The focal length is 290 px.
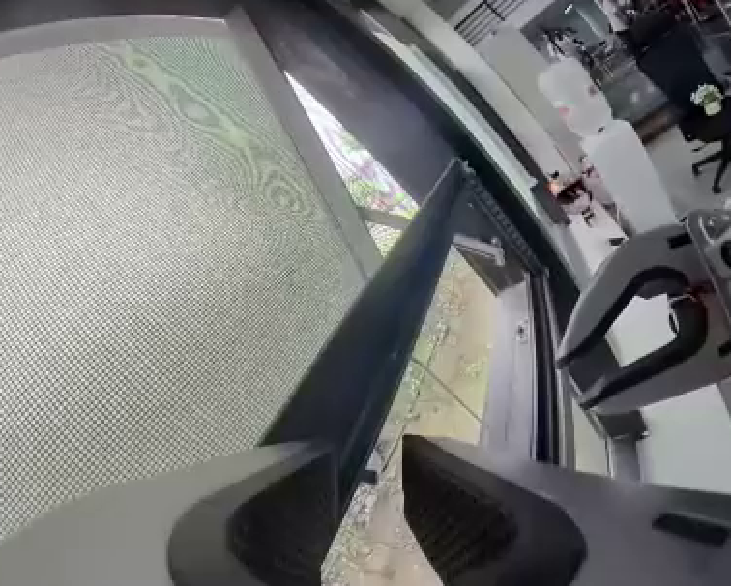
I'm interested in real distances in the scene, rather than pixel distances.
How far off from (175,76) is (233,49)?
16.9cm

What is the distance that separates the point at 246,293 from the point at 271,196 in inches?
6.94

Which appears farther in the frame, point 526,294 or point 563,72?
point 563,72

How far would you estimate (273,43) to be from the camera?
0.440m

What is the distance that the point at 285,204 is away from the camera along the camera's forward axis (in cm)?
48.6

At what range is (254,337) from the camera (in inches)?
15.16

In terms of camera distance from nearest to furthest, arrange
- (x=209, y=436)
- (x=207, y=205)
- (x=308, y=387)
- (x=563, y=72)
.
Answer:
(x=308, y=387), (x=209, y=436), (x=207, y=205), (x=563, y=72)

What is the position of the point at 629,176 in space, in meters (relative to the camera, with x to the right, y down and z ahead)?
(1.538, -0.690, 1.292)

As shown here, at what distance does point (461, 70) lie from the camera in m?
2.353

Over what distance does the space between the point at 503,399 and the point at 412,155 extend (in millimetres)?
425

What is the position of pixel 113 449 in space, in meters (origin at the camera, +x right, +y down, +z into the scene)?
(-0.248, 0.152, 0.212)

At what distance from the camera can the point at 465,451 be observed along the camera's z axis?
8.1cm

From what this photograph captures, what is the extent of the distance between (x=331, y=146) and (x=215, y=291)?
38.3 centimetres

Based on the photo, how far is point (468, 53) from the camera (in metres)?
2.231

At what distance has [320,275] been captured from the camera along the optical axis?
523 mm

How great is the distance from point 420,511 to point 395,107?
52.8 centimetres

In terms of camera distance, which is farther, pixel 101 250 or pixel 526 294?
pixel 526 294

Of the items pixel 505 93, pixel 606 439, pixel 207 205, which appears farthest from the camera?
pixel 505 93

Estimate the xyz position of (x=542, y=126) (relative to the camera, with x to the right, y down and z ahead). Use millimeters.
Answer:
(1649, -1572, 2277)

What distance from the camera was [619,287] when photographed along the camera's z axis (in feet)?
0.473

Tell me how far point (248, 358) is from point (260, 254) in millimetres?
155

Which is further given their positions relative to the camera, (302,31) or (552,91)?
(552,91)

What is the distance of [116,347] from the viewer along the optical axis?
24.3 cm
